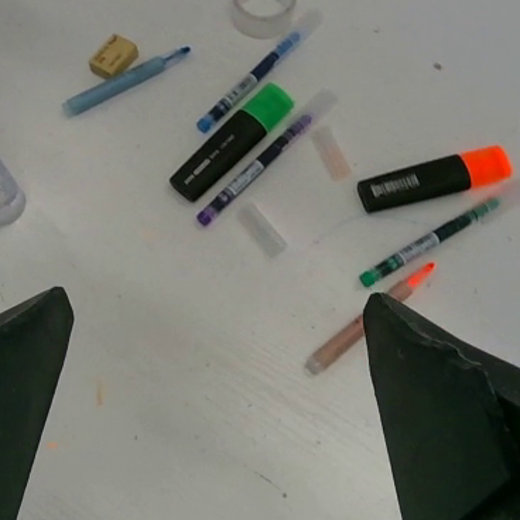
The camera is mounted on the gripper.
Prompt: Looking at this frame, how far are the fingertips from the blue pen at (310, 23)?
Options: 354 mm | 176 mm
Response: 354 mm

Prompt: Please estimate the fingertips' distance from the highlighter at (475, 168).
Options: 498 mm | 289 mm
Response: 289 mm

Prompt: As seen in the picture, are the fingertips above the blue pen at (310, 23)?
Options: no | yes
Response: no

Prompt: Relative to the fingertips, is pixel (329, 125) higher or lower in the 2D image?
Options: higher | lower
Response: higher

